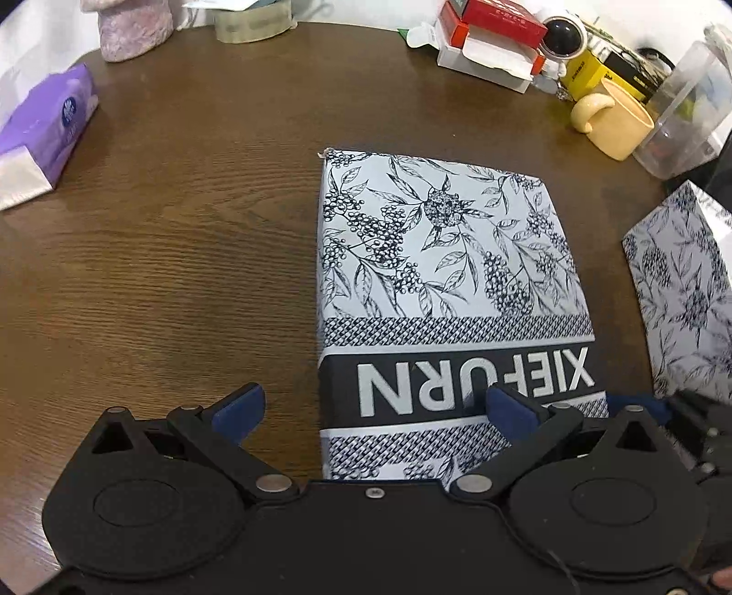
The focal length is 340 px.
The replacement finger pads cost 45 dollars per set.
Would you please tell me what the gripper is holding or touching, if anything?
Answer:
It appears to be touching the floral-patterned package.
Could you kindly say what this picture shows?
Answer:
The picture shows a robotic gripper at a wooden tabletop with a black-and-white patterned package in the center and assorted household items around the edges.
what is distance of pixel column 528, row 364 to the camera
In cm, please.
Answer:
15
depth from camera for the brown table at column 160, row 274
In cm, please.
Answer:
16
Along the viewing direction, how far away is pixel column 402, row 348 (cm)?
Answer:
14
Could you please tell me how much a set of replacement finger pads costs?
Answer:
45 dollars
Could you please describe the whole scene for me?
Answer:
A dark gripper with blue-tipped fingers reaches in from the bottom of the view over a brown wooden table. In the middle lies a white package with a black floral and berry print and a dark band of lettering, and part of a similarly patterned item shows at the right. Around the edges are a purple package, a yellow mug, a red box and some other small items.
